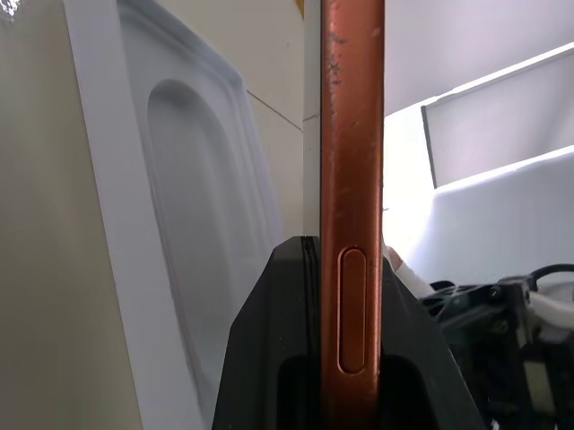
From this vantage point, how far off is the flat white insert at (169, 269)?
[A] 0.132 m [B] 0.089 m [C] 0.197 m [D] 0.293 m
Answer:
A
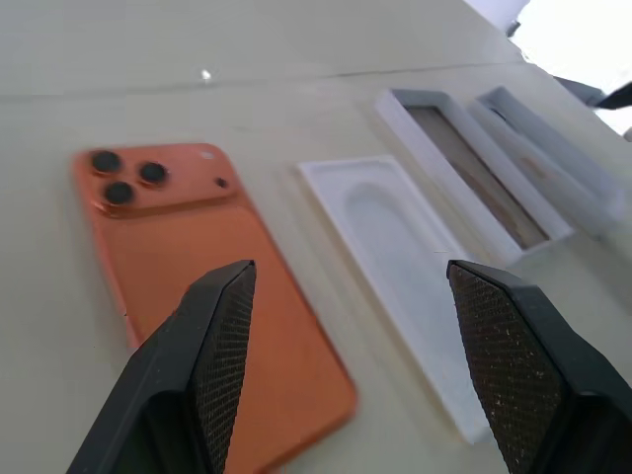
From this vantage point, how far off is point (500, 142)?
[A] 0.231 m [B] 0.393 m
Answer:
B
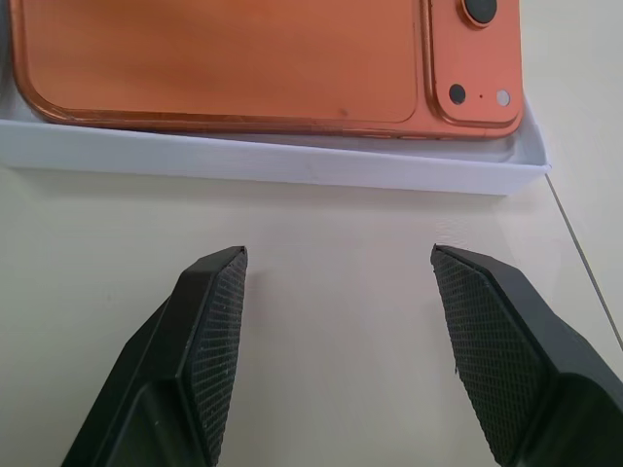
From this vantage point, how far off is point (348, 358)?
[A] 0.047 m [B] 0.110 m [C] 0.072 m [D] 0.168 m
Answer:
B
